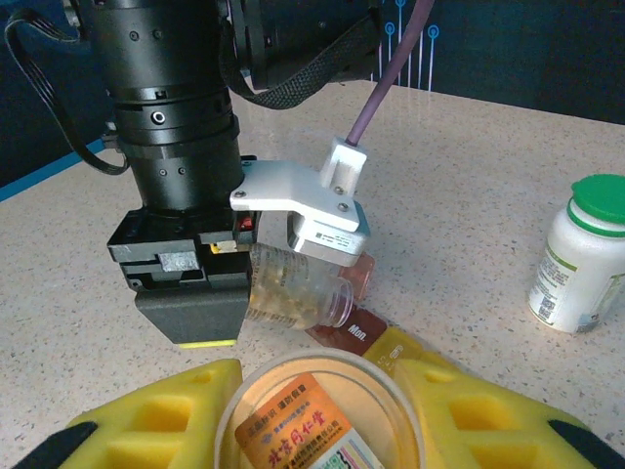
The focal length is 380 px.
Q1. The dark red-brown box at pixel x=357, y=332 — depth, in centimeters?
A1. 27 cm

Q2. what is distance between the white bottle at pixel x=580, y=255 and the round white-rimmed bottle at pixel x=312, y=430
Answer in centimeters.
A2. 23 cm

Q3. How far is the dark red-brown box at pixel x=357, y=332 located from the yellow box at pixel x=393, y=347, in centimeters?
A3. 3 cm

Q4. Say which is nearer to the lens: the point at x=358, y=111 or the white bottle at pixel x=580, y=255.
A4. The white bottle at pixel x=580, y=255

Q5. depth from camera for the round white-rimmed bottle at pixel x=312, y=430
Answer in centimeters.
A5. 7 cm

